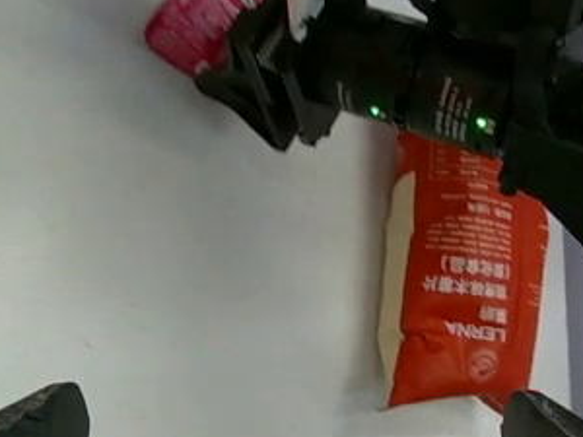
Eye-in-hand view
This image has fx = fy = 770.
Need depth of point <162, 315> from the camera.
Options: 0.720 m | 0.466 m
0.466 m
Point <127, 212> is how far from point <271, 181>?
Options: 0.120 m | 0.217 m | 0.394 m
0.120 m
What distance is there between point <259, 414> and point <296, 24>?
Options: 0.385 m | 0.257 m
0.257 m
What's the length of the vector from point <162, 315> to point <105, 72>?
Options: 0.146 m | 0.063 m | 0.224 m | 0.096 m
0.146 m
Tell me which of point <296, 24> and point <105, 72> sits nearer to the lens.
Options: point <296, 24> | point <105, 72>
point <296, 24>
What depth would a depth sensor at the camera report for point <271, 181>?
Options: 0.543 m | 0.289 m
0.543 m
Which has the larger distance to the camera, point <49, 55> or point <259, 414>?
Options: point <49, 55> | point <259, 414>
point <259, 414>
